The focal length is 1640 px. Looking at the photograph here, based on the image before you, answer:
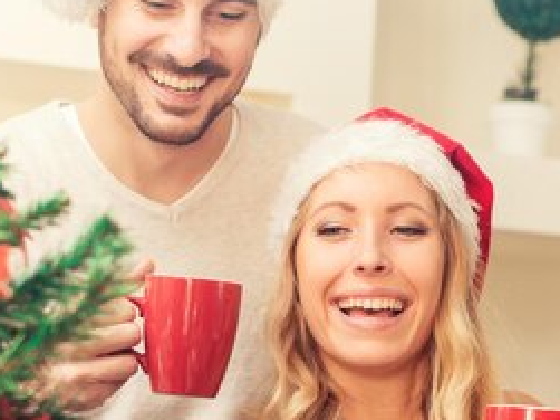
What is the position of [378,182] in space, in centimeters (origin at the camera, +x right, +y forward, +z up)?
(11, 191, 3)

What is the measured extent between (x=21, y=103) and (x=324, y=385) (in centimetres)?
105

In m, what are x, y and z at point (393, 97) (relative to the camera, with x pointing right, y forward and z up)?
(0.21, 3.07, 0.21)

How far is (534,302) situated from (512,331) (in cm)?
7

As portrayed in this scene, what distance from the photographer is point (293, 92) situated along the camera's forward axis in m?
2.62

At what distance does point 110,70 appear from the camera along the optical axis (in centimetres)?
208

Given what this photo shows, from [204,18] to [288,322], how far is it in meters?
0.40

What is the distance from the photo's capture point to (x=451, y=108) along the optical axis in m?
3.09

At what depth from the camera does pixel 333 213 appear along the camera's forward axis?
6.21 feet

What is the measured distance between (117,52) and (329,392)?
20.0 inches

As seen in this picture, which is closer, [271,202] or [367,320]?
[367,320]

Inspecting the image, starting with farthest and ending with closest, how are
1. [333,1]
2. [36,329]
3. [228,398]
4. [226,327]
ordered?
[333,1], [228,398], [226,327], [36,329]

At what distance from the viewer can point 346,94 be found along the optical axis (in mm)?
2636

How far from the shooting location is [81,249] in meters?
1.07

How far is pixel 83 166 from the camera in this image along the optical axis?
2.11 meters

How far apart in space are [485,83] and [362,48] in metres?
0.52

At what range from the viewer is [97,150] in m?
2.13

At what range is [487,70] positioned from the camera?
312 cm

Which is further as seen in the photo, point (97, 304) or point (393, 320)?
point (393, 320)

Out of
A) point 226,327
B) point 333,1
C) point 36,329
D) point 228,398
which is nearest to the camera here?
point 36,329

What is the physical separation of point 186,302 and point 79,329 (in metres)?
0.51

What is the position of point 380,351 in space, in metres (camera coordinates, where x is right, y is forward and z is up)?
(0.11, 1.84, -0.16)

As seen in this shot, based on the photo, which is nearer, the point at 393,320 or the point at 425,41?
the point at 393,320
